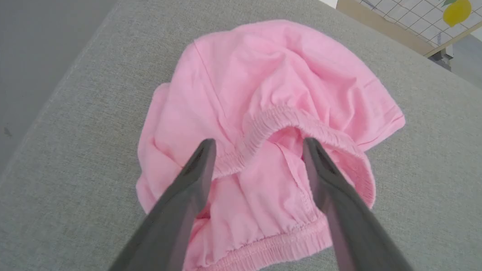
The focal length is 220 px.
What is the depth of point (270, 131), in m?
0.140
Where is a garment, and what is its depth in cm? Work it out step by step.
Position in the image: (271, 86)
Edges: (221, 32), (310, 254)
Span in pixels = sqrt((310 - 221)**2 + (254 - 32)**2) = 239 px
Actual span ~ 17.7 cm
Distance = focal length * actual span / span in pixels = 220 * 17.7 / 239 = 16.3 cm
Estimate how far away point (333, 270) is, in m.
0.181
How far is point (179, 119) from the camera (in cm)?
16.0
